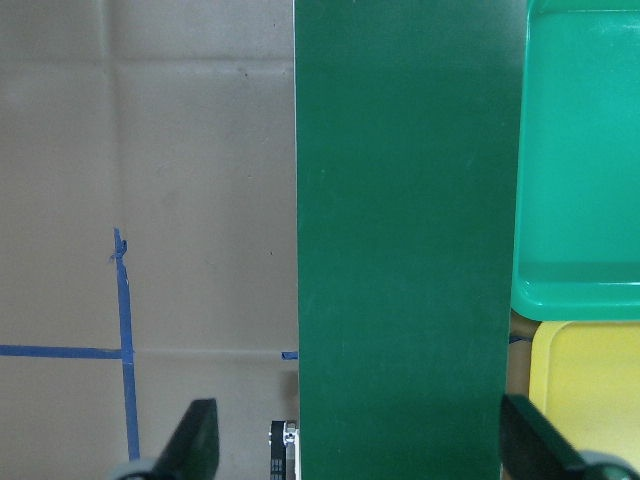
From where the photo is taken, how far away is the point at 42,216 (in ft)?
1.296

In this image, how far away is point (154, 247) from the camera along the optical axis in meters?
0.396

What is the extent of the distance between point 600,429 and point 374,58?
37.2 centimetres

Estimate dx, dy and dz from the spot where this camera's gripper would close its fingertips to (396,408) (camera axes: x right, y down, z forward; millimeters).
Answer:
(39, 62, 170)

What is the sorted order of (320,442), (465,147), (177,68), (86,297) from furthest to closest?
(86,297)
(177,68)
(320,442)
(465,147)

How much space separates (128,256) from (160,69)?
0.159 meters

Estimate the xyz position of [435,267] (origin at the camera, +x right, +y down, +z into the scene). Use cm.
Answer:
(7.4, 2.1, 31.4)

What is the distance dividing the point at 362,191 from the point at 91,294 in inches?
10.30

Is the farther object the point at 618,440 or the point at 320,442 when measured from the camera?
the point at 618,440

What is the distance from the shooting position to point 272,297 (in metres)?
0.399

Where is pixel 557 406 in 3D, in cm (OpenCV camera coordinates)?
(20.4, 15.0, 40.6)

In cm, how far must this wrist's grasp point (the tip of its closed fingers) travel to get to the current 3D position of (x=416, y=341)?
17.1

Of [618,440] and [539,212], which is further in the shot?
[618,440]

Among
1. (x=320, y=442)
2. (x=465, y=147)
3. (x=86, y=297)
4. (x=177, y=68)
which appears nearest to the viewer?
(x=465, y=147)

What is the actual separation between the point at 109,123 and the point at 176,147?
0.059m

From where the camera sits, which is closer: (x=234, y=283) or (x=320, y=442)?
(x=320, y=442)

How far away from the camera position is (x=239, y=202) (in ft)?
1.273

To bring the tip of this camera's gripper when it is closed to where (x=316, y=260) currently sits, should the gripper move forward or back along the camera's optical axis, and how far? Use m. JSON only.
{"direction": "forward", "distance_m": 0.155}

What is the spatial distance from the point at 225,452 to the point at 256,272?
0.172 metres

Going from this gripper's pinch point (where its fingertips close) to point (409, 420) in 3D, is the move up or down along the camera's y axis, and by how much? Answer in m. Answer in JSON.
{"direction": "down", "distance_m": 0.071}

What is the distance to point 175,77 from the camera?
375 mm

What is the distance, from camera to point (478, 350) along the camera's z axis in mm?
322

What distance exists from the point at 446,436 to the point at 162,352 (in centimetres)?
24.8

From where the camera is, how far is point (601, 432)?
40.6 centimetres

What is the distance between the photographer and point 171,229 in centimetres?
39.3

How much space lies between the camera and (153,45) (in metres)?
0.372

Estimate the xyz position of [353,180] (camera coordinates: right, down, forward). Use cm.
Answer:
(1.8, -3.7, 30.6)
